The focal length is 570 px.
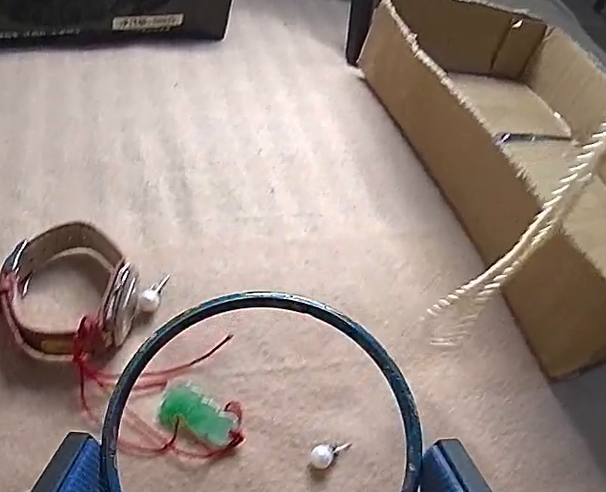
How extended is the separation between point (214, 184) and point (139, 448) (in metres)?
0.142

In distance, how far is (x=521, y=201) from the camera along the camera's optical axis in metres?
0.251

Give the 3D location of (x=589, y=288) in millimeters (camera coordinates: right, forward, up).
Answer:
(123, 222, -16)

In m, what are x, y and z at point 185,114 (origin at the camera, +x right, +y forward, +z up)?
(-0.066, 0.317, 0.076)

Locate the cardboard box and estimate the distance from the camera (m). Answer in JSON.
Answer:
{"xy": [451, 87], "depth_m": 0.280}

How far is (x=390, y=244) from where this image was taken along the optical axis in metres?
0.288

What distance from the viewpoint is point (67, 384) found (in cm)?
20.2

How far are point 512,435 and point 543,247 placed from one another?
8.5 centimetres

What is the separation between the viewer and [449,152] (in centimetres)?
30.2

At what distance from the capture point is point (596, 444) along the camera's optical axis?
24.1 centimetres

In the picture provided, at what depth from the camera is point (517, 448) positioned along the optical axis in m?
0.230

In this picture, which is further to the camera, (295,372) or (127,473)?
(295,372)

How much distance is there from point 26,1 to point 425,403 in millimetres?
333

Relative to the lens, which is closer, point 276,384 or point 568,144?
point 276,384

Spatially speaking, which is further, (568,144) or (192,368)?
(568,144)

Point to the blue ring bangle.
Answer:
(261,451)

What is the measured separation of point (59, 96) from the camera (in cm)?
30.7

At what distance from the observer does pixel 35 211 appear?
0.820 ft

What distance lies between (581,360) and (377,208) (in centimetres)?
13.2
